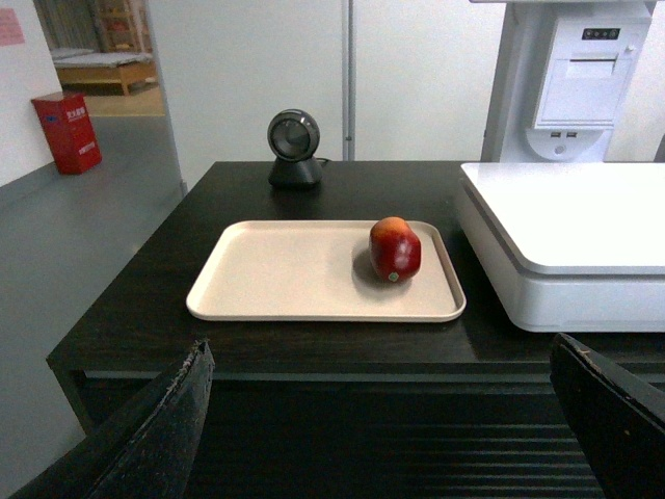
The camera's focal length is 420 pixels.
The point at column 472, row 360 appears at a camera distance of 388 mm.
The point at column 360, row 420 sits 415 mm from the camera.
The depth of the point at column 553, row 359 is 100 mm.
